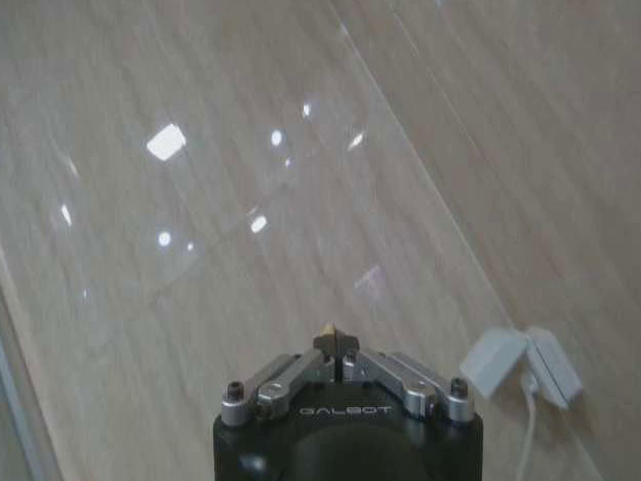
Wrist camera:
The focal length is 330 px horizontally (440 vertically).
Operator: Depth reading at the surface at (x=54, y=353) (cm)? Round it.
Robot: It's about 57 centimeters away.
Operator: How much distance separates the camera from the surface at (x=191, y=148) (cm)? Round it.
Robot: Somewhere near 58 centimeters.
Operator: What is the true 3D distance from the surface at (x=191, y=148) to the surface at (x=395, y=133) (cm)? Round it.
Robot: Roughly 35 centimeters.
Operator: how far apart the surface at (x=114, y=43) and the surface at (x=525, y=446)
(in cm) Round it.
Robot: The distance is about 85 centimeters.
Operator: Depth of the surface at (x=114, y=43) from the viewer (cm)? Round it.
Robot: The surface at (x=114, y=43) sits about 61 centimeters away.
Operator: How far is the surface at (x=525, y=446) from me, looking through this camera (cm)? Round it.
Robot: The surface at (x=525, y=446) sits about 47 centimeters away.
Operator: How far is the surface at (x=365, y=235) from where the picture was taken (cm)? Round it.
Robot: Roughly 53 centimeters.
